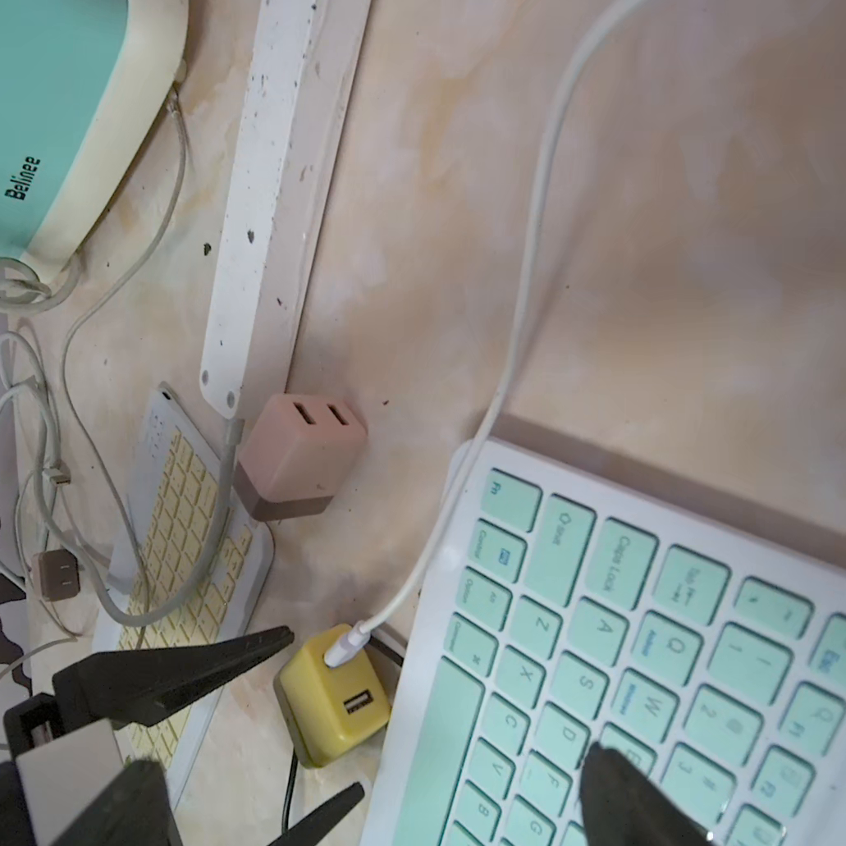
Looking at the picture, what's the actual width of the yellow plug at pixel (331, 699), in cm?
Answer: 4.4 cm.
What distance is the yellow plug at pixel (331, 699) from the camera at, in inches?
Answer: 8.5 in.
